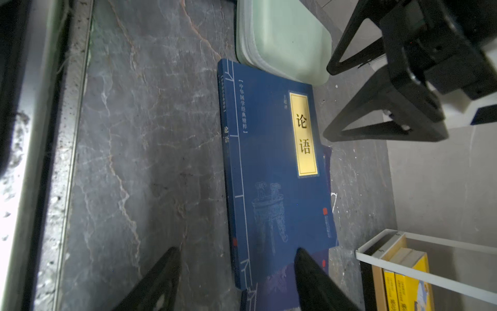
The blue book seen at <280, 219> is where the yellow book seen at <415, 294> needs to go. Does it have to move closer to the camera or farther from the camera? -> Closer.
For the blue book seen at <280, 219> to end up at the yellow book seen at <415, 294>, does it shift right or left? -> Right.
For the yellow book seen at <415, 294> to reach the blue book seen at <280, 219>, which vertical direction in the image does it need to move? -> Up.
